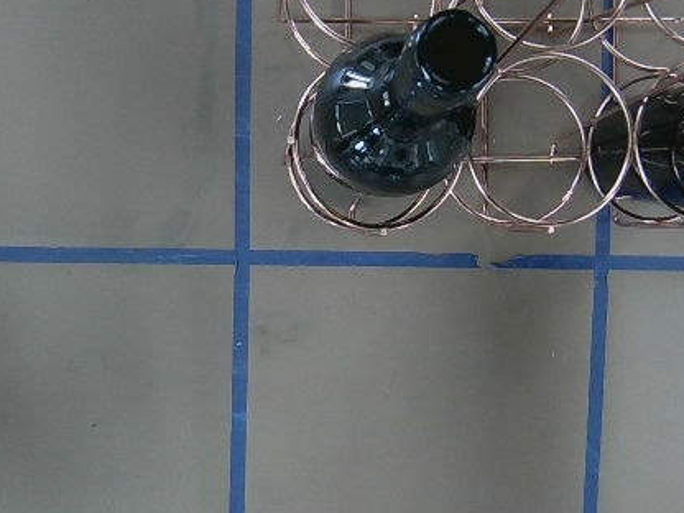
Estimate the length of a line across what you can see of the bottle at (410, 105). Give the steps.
True span ~ 6.4 cm
Endpoints: (384, 35), (439, 179)
Span in pixels = sqrt((439 - 384)**2 + (179 - 35)**2) = 154 px
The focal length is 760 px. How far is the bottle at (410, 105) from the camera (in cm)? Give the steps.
Depth = focal length * true span / span in pixels = 760 * 6.4 / 154 = 31.6 cm
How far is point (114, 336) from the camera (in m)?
0.482
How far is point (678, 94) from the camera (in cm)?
39.2
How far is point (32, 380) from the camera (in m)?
0.480
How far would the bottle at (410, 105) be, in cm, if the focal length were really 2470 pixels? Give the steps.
Depth = focal length * true span / span in pixels = 2470 * 6.4 / 154 = 102.6 cm
